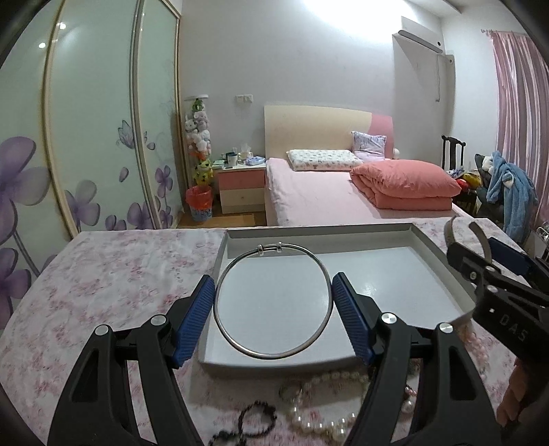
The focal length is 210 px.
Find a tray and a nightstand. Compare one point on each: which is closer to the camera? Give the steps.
Tray: pixel (273, 297), depth ≈ 24.0 cm
Nightstand: pixel (241, 185), depth ≈ 194.0 cm
Depths: 24.0 < 194.0
Closer to the camera: tray
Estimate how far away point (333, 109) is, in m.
1.916
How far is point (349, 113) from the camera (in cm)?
193.6
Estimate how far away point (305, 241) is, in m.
0.321
